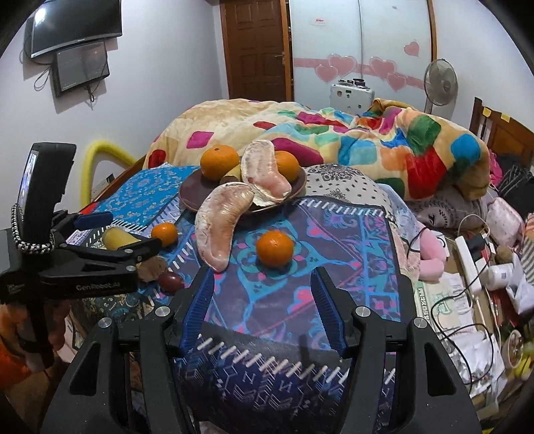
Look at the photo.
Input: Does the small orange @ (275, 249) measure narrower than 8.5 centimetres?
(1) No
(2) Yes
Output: (2)
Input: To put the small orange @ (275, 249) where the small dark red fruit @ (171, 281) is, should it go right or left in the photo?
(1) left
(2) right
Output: (1)
